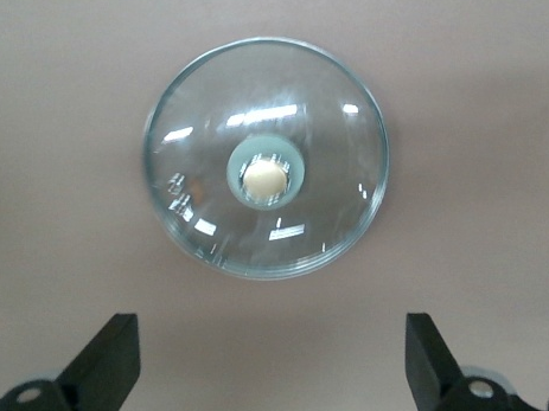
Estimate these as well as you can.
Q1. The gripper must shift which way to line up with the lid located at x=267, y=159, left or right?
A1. Left

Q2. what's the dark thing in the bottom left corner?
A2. a gripper finger

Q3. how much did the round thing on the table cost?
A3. Can't tell its price from a photo.

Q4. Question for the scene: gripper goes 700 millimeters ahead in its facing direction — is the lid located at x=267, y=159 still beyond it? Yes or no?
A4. No

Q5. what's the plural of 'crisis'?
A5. The plural of 'crisis' is 'crises'.

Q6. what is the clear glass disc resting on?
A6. a plain beige-grey surface

